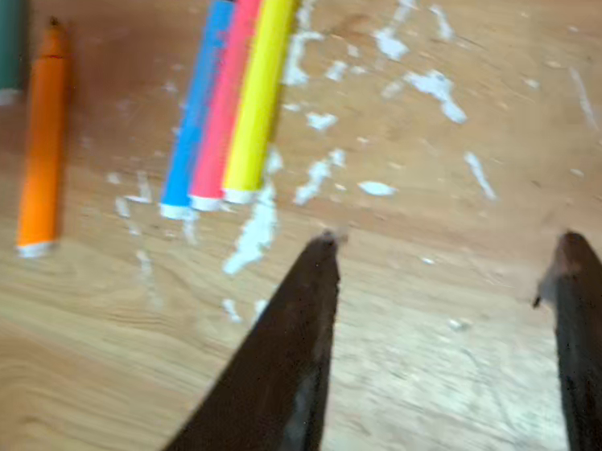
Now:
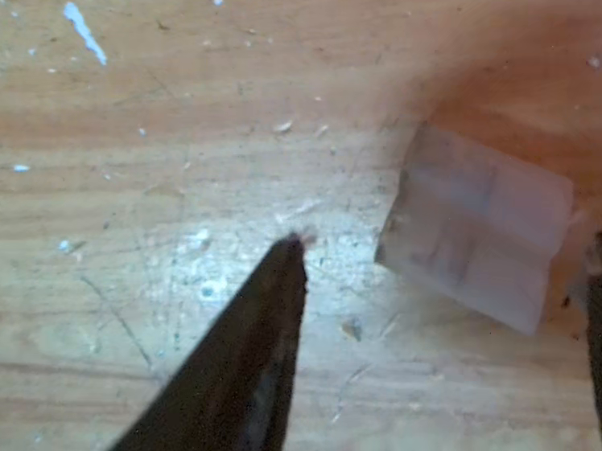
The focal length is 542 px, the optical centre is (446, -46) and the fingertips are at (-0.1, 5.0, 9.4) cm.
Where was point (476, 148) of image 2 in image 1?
out of view
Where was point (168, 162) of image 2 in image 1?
[534, 280]
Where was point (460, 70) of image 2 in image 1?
out of view
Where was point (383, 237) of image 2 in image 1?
out of view
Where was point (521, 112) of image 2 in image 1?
out of view
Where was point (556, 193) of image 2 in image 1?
out of view
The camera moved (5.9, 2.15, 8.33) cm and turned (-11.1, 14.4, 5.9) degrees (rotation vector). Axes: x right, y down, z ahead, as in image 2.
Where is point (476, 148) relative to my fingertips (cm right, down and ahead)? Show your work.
In image 1: out of view, so can't triangulate
Depth ≈ 11.8 cm
Right of the camera ≈ 0.7 cm
Down from the camera ≈ 4.0 cm
From the fingertips = (right, down, depth) − fingertips = (0.7, 4.0, 11.8) − (-0.1, 5.0, 9.4) = (0.8, -1.0, 2.4) cm
Between the fingers? no
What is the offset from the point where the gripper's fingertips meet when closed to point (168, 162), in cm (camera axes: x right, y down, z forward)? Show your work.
In image 1: (534, 280)
Lens distortion: small
Without the rotation = (534, 280) rotated by (11.1, -14.4, -5.9) degrees = (420, 144)
Parallax in x = 420 − 168 = 252 px
Pixels from centre = 420 − 446 = -26 px
Depth = (focal length × move right − pixels from centre × move ahead) / parallax = (542 × 5.9 − (-26) × 8.33) / 252 = (3197.8 − (-216.58)) / 252 = 3414.38 / 252 = 13.5 cm
Right of the camera ≈ -6.9 cm
Down from the camera ≈ 4.9 cm
From the fingertips = (right, down, depth) − fingertips = (-6.9, 4.9, 13.5) − (-0.1, 5.0, 9.4) = (-6.8, -0.1, 4.1) cm
Between the fingers? no
